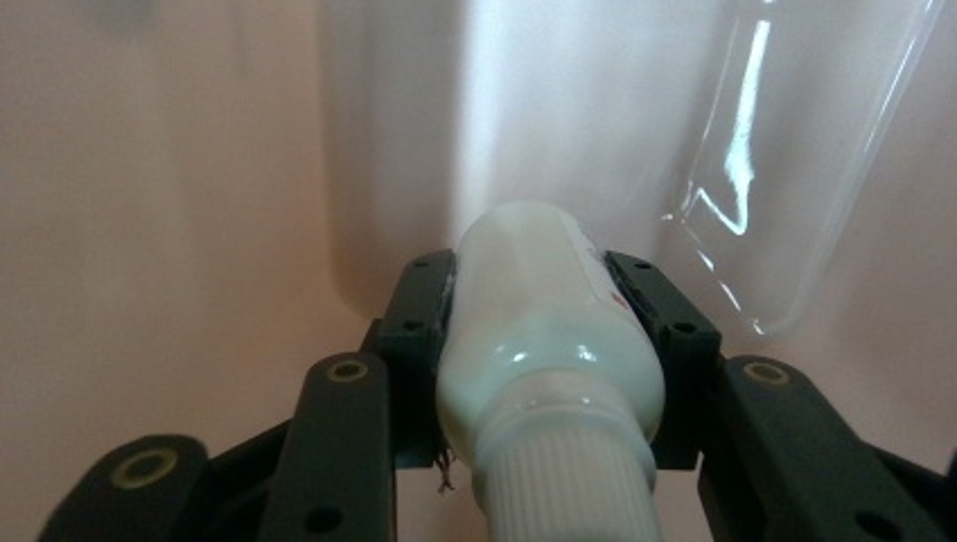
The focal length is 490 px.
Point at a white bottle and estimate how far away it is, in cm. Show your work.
Position in the image: (549, 369)
Edge pixels: (439, 372), (660, 372)
Apparent size = 660 - 439 = 221 px
Actual size ~ 3.2 cm
Depth = focal length * actual size / apparent size = 490 * 3.2 / 221 = 7.1 cm
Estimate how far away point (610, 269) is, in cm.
9.7
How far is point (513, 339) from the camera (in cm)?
6.9
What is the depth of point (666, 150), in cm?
12.6
